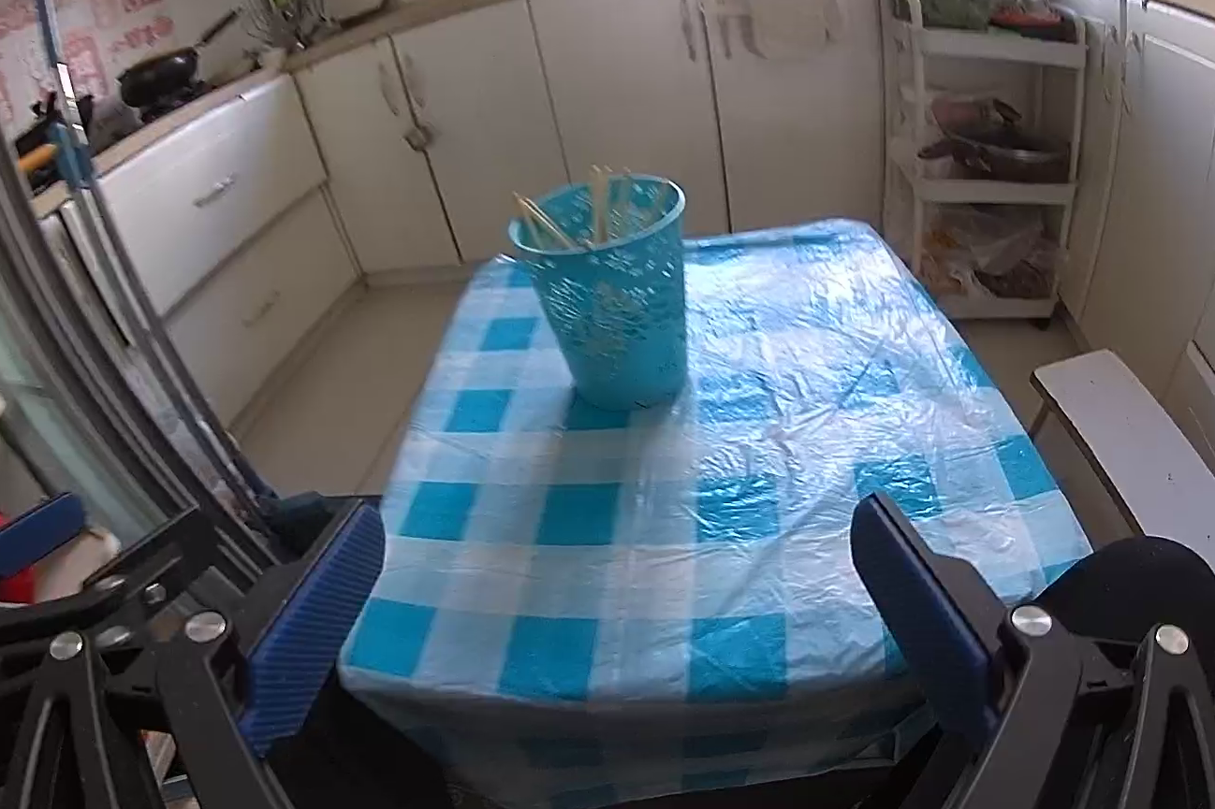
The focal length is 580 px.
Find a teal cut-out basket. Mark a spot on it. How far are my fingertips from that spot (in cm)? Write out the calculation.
Where the fingertips would meet: pixel (622, 503), depth ≈ 12.9 cm
Teal cut-out basket: pixel (616, 297), depth ≈ 39.3 cm
Ahead = object depth − fingertip depth = 39.3 − 12.9 = 26.4 cm
Right of the fingertips ≈ -0.2 cm
Down from the fingertips ≈ -6.9 cm
Distance = √(ahead² + right² + down²) = √(26.4² + (-0.2)² + (-6.9)²) = 27.3 cm
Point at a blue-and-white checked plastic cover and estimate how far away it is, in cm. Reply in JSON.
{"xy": [610, 606], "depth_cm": 32.4}
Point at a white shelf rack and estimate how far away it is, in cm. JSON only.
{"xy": [917, 40], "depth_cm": 74.9}
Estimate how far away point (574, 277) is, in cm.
38.3
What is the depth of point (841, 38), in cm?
98.2
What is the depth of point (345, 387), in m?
1.310
